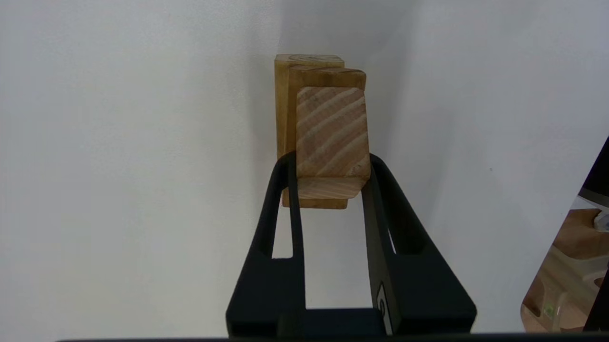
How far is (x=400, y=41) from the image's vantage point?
0.148 metres

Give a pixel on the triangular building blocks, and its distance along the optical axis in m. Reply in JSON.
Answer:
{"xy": [332, 138], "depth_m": 0.107}

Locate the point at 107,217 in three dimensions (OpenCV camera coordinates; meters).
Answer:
(-0.121, 0.026, 0.183)

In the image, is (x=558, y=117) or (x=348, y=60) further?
(x=558, y=117)

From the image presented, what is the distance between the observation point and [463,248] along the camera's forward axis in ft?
0.691

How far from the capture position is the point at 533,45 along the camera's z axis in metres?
0.153

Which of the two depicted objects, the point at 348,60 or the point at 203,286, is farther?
the point at 203,286

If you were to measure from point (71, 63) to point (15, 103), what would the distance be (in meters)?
0.038

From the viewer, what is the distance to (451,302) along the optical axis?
0.067 metres

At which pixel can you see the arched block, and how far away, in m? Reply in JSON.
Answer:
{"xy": [283, 104], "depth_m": 0.121}

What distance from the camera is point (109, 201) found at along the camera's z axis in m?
0.178

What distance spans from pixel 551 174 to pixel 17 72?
0.294 m

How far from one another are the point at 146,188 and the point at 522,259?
256 mm

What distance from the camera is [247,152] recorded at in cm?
16.9

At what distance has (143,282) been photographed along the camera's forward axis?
0.209m

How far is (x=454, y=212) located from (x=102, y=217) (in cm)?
21.8

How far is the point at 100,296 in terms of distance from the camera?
8.37 inches

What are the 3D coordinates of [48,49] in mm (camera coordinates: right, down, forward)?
(-120, -58, 140)

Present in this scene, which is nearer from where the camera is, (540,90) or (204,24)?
(204,24)
